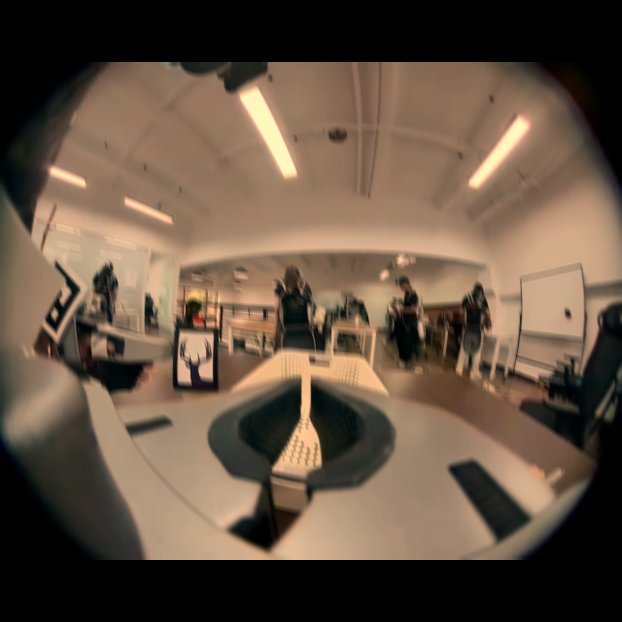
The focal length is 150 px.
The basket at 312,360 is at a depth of 43 centimetres.
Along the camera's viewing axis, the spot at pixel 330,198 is 265 centimetres out.
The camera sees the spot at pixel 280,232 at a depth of 290 centimetres.
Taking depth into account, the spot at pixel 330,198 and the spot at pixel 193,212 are 389 centimetres apart.
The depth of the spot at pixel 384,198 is 240 centimetres.
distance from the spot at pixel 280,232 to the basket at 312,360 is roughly 309 centimetres
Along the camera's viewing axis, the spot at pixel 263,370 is 30 centimetres out.
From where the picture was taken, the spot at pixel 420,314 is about 251 centimetres away.
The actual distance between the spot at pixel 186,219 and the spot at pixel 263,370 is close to 551 centimetres.
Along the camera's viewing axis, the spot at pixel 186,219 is 334 centimetres out.
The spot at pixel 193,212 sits 317 centimetres from the camera.
